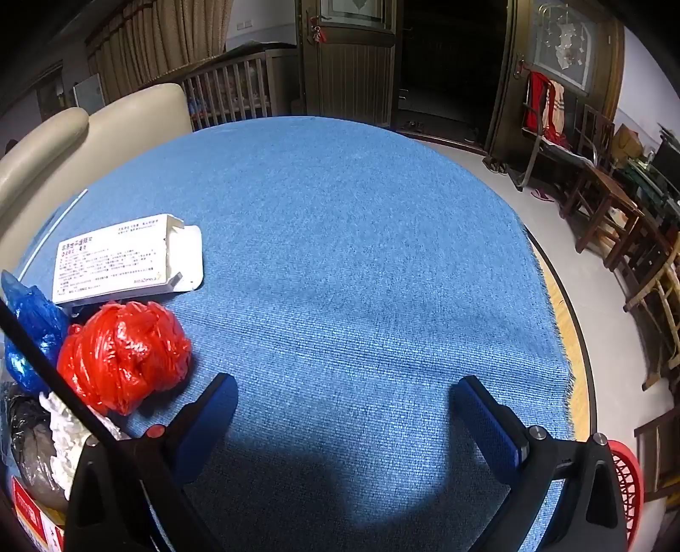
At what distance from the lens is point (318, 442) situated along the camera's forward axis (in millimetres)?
95

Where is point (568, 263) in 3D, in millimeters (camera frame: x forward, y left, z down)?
(1038, -1233, -198)

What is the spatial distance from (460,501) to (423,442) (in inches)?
1.32

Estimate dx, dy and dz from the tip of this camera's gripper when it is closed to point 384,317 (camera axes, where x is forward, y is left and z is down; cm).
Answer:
(0.2, -2.0, -2.7)

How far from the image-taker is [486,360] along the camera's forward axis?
0.114 meters

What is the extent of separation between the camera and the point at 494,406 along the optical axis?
77mm

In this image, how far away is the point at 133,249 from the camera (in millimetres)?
116

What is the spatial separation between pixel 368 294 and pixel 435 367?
0.053 metres

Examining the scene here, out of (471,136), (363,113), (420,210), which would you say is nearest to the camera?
(420,210)

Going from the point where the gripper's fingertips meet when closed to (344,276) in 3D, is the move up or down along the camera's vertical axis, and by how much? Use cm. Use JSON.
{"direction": "up", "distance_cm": 4.9}

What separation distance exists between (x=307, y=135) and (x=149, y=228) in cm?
27.3

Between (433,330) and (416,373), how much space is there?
0.083ft

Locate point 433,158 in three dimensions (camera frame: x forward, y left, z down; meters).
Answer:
(0.263, -0.105, -0.166)

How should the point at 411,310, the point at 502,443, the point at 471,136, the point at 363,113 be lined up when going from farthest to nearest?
the point at 471,136, the point at 363,113, the point at 411,310, the point at 502,443

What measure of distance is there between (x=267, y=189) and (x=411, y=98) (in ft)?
11.512

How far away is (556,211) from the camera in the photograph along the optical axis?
4.470ft

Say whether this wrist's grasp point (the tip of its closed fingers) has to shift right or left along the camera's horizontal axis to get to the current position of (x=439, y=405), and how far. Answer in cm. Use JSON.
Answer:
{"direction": "right", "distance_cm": 4.1}

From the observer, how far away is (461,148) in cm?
191.7

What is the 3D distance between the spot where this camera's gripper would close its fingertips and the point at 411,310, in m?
0.046

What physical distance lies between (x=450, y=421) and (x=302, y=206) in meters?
0.176

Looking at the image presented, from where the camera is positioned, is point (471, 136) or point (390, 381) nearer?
point (390, 381)

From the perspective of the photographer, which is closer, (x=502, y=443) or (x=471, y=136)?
(x=502, y=443)

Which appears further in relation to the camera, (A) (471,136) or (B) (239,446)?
(A) (471,136)

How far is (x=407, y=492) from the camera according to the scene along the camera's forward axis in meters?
0.081

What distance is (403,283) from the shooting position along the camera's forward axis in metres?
0.145

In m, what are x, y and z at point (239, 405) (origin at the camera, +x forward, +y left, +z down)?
(0.104, 0.047, 0.048)

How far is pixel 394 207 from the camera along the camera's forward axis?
192mm
